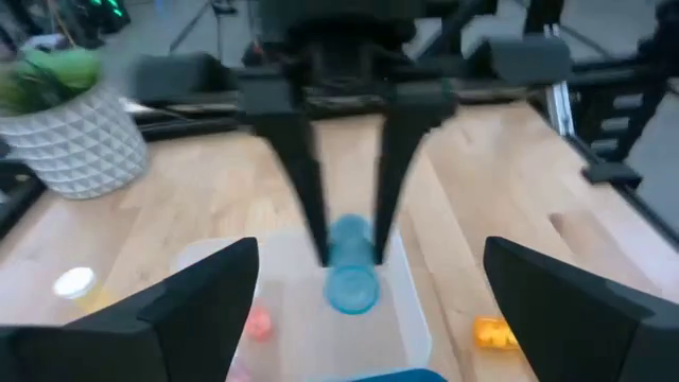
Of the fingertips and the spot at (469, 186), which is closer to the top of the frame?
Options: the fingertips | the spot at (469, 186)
the spot at (469, 186)
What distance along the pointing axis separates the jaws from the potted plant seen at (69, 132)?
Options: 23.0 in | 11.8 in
11.8 in
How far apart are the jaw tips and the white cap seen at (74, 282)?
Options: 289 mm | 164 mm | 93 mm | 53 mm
289 mm
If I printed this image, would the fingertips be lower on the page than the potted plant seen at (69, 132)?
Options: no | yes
yes
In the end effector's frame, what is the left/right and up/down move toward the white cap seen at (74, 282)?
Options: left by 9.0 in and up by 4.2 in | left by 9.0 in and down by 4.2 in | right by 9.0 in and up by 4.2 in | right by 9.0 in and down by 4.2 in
left by 9.0 in and down by 4.2 in
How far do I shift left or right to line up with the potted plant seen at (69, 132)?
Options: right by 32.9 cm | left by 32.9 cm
left by 32.9 cm
